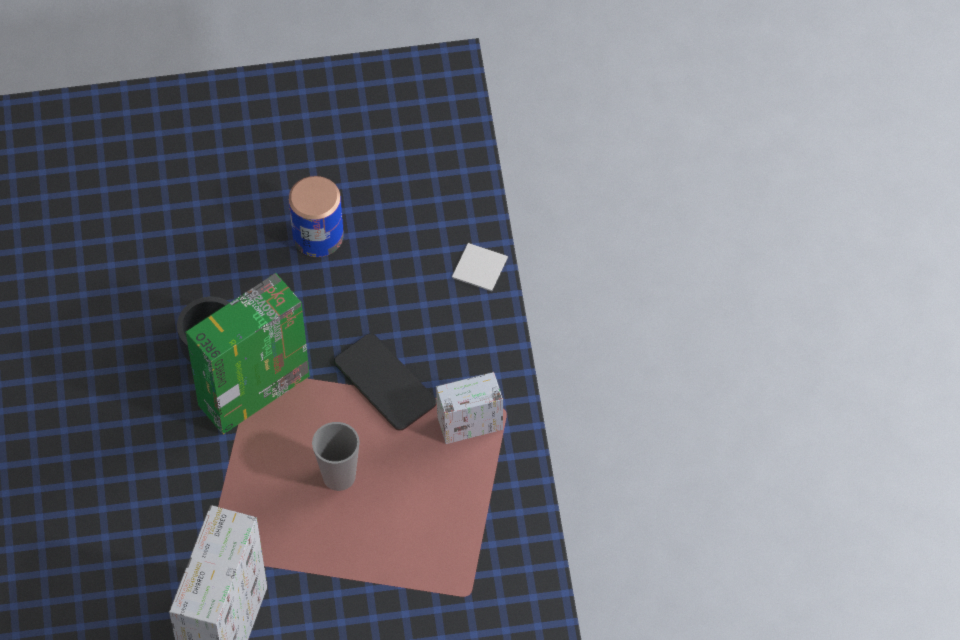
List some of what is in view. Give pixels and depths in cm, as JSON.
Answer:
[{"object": "phone", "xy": [385, 382], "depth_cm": 467.2}, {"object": "box", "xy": [221, 580], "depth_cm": 429.0}]

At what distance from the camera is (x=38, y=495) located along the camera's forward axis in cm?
459.5

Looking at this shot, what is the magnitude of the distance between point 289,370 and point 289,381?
2.9cm

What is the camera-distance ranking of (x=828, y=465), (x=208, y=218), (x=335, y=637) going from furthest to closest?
(x=828, y=465) → (x=208, y=218) → (x=335, y=637)

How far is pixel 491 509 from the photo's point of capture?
15.011ft

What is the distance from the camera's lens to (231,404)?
4.59m

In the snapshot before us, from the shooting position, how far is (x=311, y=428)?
15.238 ft

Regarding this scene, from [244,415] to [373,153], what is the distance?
0.48m

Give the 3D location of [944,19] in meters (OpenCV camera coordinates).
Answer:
(0.815, -0.527, 5.761)

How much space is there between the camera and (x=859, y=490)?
5286 millimetres

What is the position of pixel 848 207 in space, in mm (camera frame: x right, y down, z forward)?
(624, -191, 5563)

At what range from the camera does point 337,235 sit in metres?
4.76

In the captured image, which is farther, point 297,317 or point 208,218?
point 208,218

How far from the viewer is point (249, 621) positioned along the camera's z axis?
445.7 centimetres

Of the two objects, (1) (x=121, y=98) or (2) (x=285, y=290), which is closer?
(2) (x=285, y=290)

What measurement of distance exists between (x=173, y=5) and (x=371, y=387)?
135.9 centimetres

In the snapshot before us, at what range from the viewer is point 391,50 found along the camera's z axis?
4.98m

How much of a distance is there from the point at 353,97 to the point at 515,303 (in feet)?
1.43
